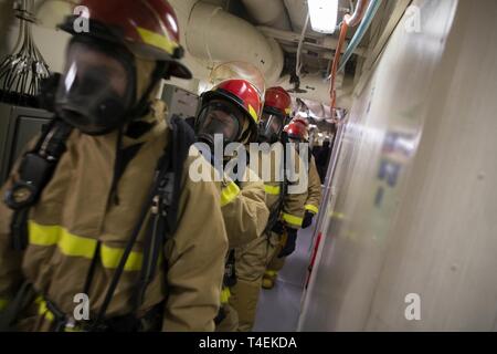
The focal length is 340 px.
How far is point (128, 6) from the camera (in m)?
0.854
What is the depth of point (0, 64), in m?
1.454
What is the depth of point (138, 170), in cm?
88.2
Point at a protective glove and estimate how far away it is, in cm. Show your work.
Pixel: (289, 243)
Opposite edges: (283, 257), (294, 229)
Size in pixels = √((294 - 283)² + (257 - 229)²) = 30 px
Physical size ≈ 21.9 cm
Distance = focal length · physical size / size in pixels = 340 · 21.9 / 30 = 248.2 cm
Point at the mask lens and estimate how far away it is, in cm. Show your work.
Pixel: (94, 89)
Opposite edges: (92, 45), (97, 133)
Size in pixels = √((97 - 92)² + (133 - 45)²) = 88 px
Physical size ≈ 21.3 cm
Distance = focal length · physical size / size in pixels = 340 · 21.3 / 88 = 82.3 cm
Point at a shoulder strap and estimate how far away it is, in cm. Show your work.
Pixel: (159, 214)
Opposite edges: (97, 329), (186, 123)
Size in pixels = √((186 - 97)² + (329 - 123)²) = 224 px
Physical size ≈ 57.7 cm
Distance = focal length · physical size / size in pixels = 340 · 57.7 / 224 = 87.6 cm
